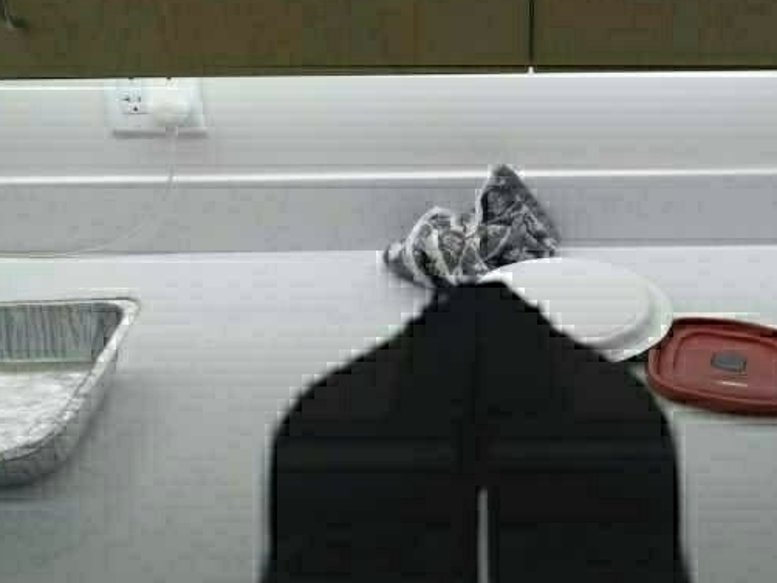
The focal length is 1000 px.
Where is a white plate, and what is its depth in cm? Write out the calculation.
Pixel: (607, 306)
Edge pixels: (528, 261), (660, 338)
Size in the image = sqrt((660 - 528)^2 + (338 - 261)^2) = 153 px
Actual size ≈ 16.8 cm
Depth = focal length * actual size / size in the image = 1000 * 16.8 / 153 = 109.8 cm
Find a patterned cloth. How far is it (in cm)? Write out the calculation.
Pixel: (449, 248)
Edge pixels: (414, 281), (538, 202)
Size in the image = sqrt((538 - 414)^2 + (281 - 202)^2) = 147 px
Actual size ≈ 16.9 cm
Depth = focal length * actual size / size in the image = 1000 * 16.9 / 147 = 115.0 cm
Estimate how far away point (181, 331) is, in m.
1.080
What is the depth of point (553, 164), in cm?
115.1
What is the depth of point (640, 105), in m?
1.111
